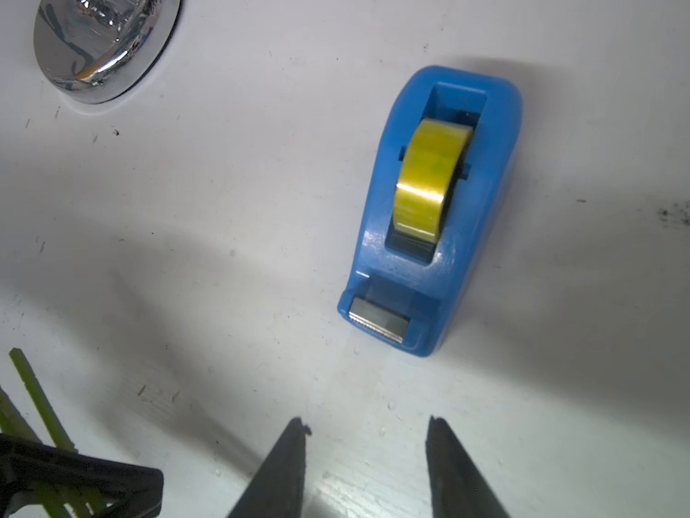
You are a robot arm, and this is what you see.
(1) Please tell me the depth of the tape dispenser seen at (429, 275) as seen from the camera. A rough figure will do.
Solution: around 0.13 metres
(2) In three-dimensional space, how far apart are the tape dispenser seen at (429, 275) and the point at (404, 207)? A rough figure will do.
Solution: around 0.03 metres
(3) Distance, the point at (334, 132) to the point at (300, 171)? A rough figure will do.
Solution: around 0.03 metres
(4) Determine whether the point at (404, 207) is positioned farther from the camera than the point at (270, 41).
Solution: no
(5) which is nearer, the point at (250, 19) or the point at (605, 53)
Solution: the point at (605, 53)
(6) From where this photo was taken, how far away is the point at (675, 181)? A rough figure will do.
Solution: around 0.13 metres
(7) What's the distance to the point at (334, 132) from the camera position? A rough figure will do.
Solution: around 0.20 metres
